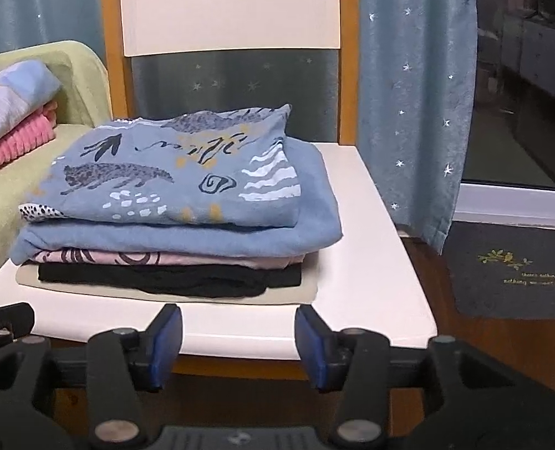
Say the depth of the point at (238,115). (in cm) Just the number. 42.3
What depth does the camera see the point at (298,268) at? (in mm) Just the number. 327
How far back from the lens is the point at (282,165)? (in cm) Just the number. 30.9
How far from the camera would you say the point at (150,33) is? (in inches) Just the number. 22.4
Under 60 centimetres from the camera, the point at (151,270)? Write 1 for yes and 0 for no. 1
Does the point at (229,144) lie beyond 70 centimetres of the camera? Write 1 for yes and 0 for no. 0
